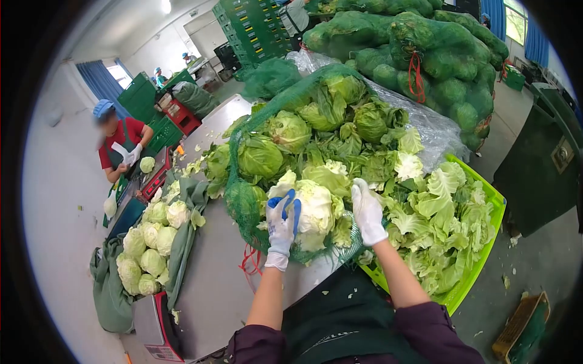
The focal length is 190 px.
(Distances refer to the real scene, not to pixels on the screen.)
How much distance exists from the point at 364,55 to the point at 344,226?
0.825 m

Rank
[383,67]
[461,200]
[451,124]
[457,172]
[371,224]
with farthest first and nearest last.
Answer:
1. [383,67]
2. [451,124]
3. [457,172]
4. [461,200]
5. [371,224]

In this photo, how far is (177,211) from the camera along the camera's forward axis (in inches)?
24.94

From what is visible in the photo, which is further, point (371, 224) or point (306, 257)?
point (306, 257)

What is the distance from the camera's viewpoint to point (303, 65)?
1111 millimetres

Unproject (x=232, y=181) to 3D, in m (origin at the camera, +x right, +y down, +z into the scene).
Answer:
(-0.233, -0.031, 0.544)

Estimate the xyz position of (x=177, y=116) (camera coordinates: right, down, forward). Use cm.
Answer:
(-208.2, -119.1, 224.9)

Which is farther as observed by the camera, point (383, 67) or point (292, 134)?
point (383, 67)

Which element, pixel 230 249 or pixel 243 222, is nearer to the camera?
pixel 243 222

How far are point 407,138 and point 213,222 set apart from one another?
33.12 inches

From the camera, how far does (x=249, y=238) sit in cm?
46.6

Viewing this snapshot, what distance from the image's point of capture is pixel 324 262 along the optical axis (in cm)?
49.8

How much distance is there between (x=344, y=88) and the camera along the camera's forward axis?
524 millimetres

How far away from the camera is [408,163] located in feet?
1.797

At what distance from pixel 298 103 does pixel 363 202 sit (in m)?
0.481

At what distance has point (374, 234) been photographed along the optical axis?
14.97 inches

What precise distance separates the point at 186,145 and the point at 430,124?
1.415 m

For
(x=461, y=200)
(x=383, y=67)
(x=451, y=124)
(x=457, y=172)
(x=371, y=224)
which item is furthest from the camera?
(x=383, y=67)

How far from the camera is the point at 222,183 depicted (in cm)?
63.0

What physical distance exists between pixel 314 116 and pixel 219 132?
0.660m

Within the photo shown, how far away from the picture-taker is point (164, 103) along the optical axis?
197.1 cm

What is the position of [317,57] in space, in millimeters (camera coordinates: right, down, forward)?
(64, -926, 1041)

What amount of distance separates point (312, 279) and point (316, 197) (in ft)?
0.779
